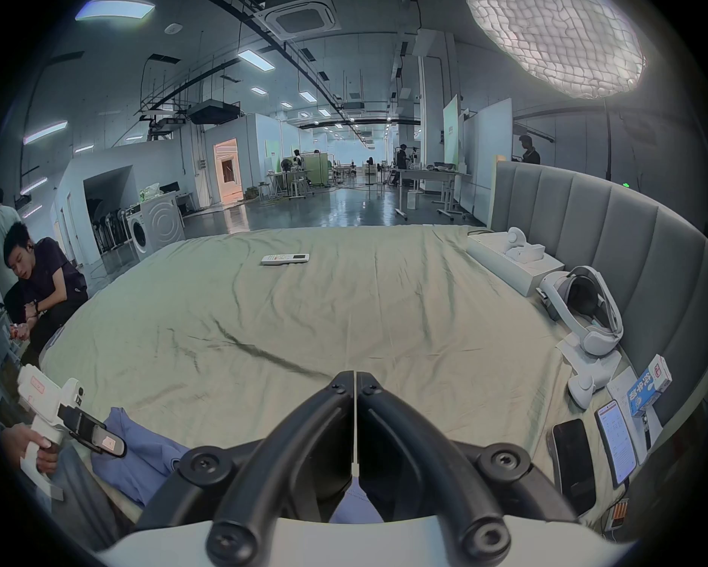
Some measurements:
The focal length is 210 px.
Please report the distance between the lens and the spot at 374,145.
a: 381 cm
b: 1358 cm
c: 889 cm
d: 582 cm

d: 582 cm

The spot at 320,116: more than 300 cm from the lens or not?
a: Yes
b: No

a: Yes

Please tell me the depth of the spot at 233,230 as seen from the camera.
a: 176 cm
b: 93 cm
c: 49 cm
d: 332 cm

d: 332 cm

